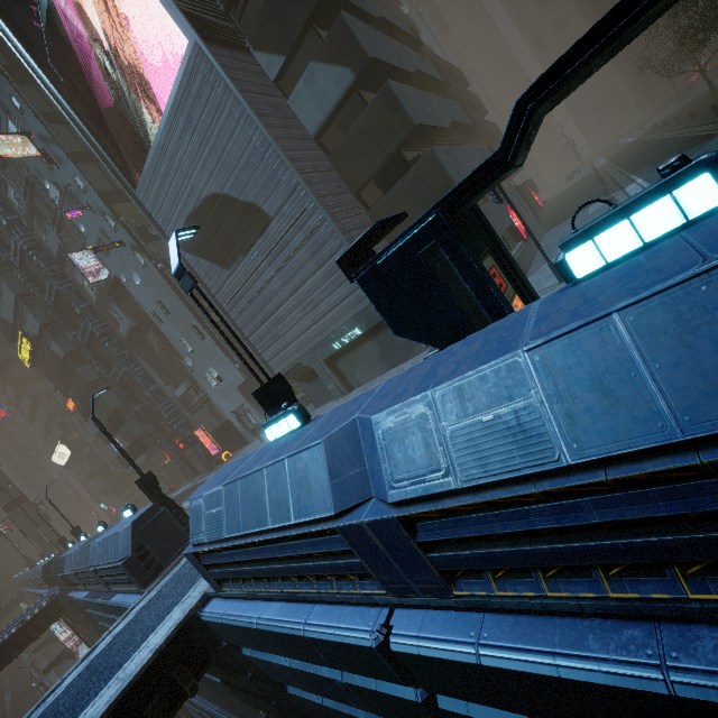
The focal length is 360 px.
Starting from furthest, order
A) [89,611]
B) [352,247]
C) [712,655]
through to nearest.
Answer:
[89,611]
[352,247]
[712,655]

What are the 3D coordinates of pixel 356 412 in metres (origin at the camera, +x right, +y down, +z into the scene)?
(-0.04, 0.71, 4.77)

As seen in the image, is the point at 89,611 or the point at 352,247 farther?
the point at 89,611

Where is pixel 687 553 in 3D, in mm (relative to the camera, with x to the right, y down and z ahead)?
(2167, 1286, 2371)

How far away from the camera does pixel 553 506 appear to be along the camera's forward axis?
2771mm

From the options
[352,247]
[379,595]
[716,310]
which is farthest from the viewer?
[352,247]

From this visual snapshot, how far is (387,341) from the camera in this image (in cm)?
1609

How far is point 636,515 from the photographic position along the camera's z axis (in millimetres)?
2428

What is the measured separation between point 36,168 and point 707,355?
36.2 meters

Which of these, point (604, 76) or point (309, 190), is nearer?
point (309, 190)

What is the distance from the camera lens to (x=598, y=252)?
3.18 m

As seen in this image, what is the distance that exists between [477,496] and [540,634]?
137cm

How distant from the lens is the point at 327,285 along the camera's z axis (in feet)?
52.4

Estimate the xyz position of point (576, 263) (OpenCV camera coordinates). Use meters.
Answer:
(1.99, -0.88, 3.30)

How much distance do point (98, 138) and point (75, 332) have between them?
17527mm

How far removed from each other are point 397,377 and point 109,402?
3399 centimetres

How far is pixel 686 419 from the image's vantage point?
2146 millimetres

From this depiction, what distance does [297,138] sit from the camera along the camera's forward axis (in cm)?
1546

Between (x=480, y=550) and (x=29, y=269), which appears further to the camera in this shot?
(x=29, y=269)

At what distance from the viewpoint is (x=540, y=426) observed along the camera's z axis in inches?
108

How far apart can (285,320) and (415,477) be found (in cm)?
1555

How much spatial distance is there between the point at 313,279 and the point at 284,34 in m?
10.1

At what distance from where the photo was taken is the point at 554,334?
2.75 metres
